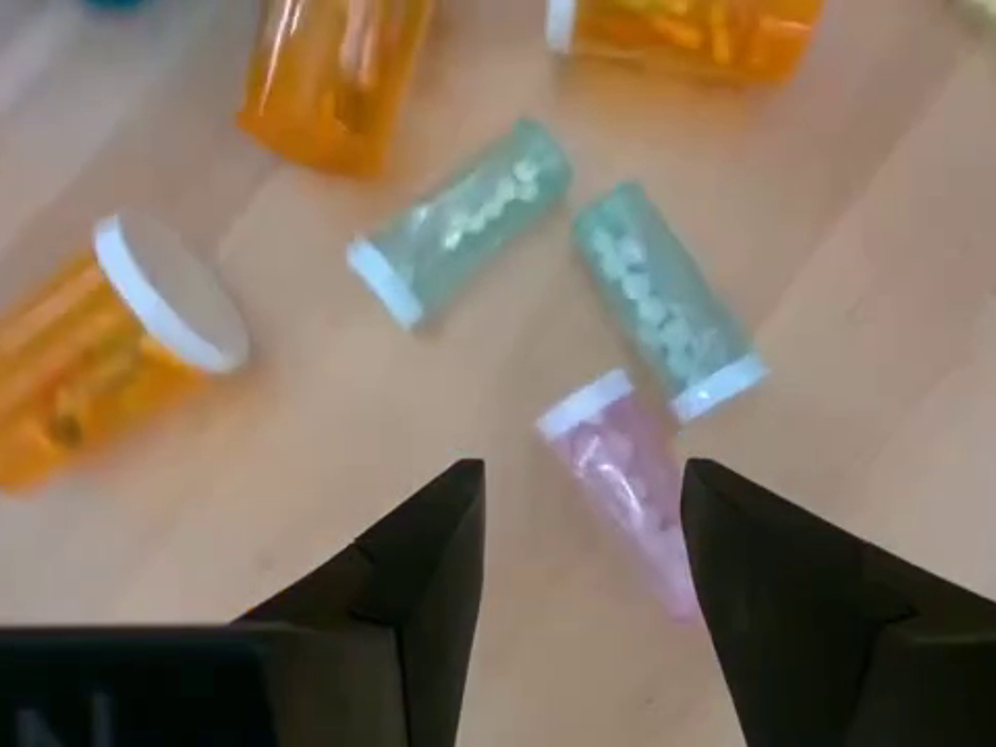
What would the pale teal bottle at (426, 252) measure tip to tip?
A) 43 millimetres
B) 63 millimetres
B
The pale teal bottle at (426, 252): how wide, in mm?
22 millimetres
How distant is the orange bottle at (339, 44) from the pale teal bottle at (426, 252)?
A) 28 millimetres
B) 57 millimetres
B
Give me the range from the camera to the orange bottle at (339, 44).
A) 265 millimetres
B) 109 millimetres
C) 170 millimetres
C
